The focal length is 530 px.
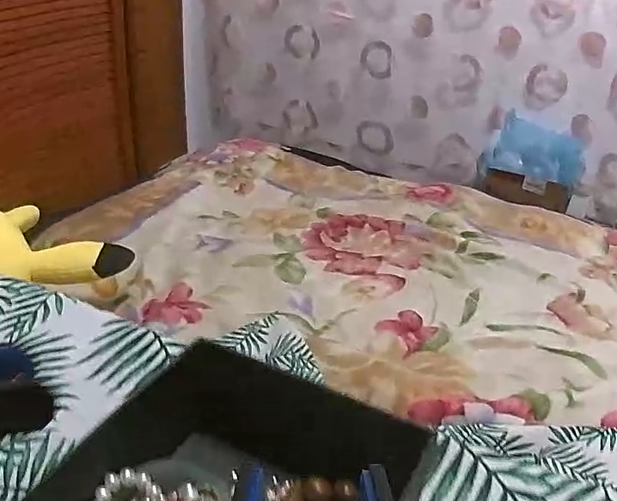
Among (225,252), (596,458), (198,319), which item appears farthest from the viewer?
(225,252)

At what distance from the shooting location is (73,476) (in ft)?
0.64

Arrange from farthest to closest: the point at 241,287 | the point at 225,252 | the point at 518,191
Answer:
the point at 518,191, the point at 225,252, the point at 241,287

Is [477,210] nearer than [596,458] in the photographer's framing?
No

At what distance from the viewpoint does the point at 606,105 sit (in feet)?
5.42

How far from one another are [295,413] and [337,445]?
25mm

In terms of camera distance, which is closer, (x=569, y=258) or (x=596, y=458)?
(x=596, y=458)

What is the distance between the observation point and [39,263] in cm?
72.5

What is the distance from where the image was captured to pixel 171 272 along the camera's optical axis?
0.96 metres

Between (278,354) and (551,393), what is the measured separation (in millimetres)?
405

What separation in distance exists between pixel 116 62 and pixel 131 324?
1.11 m

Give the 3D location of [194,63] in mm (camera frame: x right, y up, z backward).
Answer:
(-510, 872, -2288)

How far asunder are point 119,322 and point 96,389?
68 mm

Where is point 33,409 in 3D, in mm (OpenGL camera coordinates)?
(-84, -45, -141)

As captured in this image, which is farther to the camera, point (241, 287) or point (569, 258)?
point (569, 258)

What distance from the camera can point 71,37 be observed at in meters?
1.09

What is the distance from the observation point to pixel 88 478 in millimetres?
202

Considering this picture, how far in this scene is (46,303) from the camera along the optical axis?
38.9 cm

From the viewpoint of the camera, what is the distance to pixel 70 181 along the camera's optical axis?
120.6 cm

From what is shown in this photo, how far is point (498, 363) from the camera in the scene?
765 mm

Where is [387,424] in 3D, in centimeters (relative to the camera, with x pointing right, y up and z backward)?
(3.4, -7.3, -21.5)

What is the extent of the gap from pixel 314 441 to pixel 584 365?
698 mm

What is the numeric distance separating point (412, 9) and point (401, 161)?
2.025 feet
